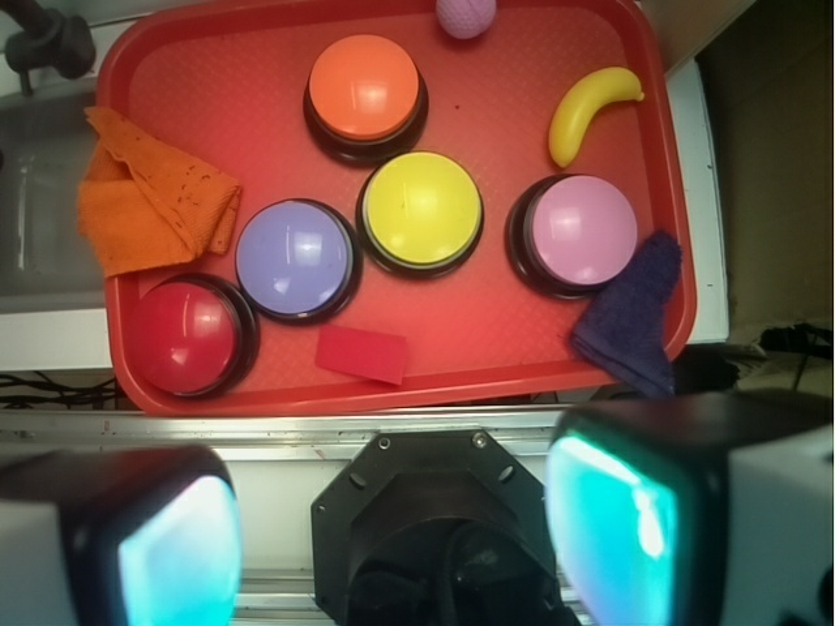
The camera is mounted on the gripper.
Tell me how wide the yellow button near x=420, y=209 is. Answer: 79 mm
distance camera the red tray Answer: 301 mm
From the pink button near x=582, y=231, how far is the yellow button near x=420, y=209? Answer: 103 mm
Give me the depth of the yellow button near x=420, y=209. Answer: 270 mm
